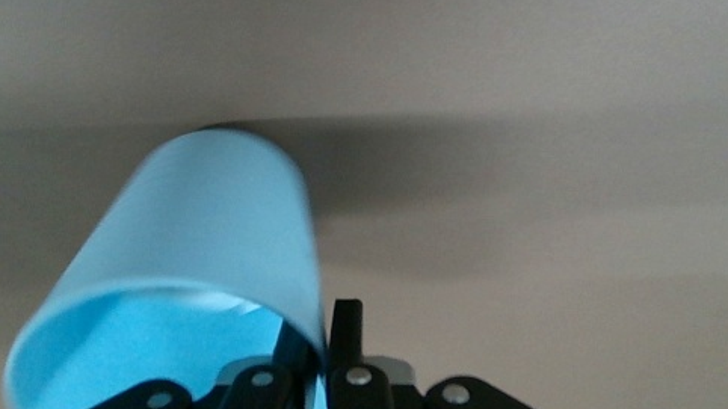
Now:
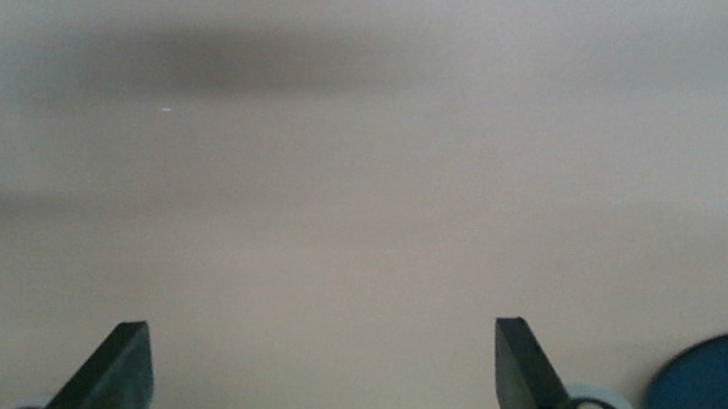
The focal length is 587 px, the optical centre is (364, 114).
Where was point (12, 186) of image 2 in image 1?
out of view
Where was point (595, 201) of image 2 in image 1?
[574, 278]
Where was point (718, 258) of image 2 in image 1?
out of view
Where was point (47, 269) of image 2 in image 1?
out of view
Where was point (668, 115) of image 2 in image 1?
[701, 135]
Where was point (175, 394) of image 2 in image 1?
out of view
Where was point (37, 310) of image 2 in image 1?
out of view
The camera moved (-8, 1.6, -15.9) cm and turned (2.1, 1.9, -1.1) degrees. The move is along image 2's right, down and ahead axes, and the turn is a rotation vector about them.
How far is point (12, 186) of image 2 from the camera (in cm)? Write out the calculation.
Match in image 1: out of view, so can't triangulate
Depth by eye ≈ 37.6 cm
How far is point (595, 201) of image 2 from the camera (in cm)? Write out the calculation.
Match in image 1: (574, 278)
Lens distortion: small
With the camera's turn undone = (574, 278) rotated by (-2.1, -1.9, 1.1) degrees = (551, 303)
Disparity in y = 303 - 201 = 102 px
Pixels from centre = 303 - 114 = 189 px
Depth = (focal length * move down - pixels from centre * move ahead) / disparity = (587 * 1.6 - 189 * (-15.9)) / 102 = (939.2 - (-3005.1)) / 102 = 3944.3 / 102 = 38.7 cm
